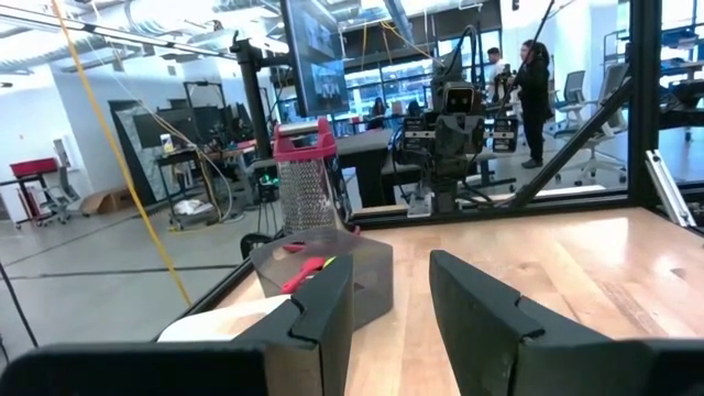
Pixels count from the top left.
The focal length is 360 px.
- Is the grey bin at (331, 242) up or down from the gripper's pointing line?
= down
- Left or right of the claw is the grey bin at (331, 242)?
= left
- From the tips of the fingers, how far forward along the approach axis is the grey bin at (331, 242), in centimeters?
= 39.2
